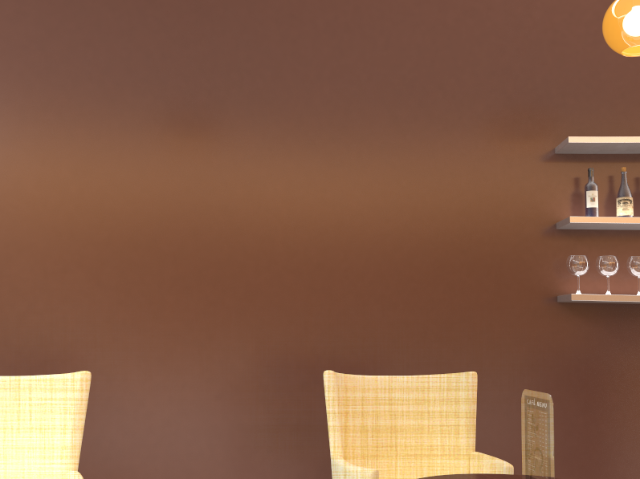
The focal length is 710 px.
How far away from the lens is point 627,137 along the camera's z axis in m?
3.97

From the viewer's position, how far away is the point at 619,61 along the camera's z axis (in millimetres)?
4277

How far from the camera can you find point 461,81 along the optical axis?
14.0 ft

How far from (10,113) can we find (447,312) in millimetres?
2599

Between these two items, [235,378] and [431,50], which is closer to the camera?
[235,378]

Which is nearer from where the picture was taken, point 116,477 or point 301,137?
point 116,477

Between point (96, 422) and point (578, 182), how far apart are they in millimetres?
2995

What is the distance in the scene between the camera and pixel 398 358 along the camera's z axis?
4.03 m

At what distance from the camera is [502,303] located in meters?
4.12

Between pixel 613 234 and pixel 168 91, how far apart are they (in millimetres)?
2652

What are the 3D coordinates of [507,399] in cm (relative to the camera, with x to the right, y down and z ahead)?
(105, 90, 405)

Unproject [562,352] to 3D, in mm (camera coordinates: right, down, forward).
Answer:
(1371, 642, 4088)

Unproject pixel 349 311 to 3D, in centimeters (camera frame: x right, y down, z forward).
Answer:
(17, 41, 401)

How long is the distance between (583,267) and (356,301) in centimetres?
125

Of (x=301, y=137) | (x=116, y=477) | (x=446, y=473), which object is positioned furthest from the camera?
(x=301, y=137)

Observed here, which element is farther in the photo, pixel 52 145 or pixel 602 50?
pixel 602 50

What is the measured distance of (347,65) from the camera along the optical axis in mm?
4184

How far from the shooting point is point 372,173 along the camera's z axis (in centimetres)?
413

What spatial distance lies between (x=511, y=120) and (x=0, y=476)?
3.26 meters

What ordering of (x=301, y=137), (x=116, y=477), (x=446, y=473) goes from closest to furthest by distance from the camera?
(x=446, y=473) → (x=116, y=477) → (x=301, y=137)

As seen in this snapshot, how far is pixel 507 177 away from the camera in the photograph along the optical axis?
4209mm

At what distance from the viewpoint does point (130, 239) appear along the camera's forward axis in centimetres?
376

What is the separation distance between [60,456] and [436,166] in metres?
2.63
